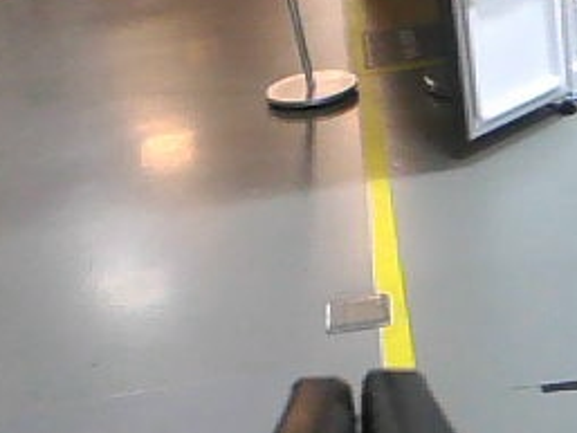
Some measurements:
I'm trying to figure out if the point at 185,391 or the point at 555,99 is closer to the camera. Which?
The point at 185,391
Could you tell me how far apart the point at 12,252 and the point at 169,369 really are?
75 cm
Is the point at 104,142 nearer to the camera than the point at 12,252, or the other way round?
The point at 12,252
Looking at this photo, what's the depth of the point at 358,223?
234 cm
